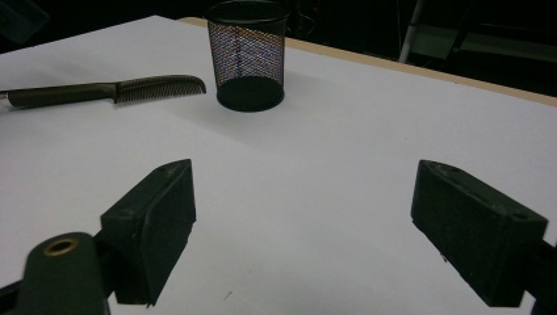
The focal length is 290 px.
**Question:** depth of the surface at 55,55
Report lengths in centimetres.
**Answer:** Roughly 43.7 centimetres.

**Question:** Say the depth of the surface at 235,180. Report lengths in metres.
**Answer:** Looks like 0.243 metres.

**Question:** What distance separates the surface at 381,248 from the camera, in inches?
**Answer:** 7.7 inches.

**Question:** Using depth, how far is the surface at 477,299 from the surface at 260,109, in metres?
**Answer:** Around 0.251 metres.

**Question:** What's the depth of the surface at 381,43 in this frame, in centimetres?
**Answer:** Maybe 189.7 centimetres.

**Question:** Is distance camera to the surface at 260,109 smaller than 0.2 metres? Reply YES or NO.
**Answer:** NO

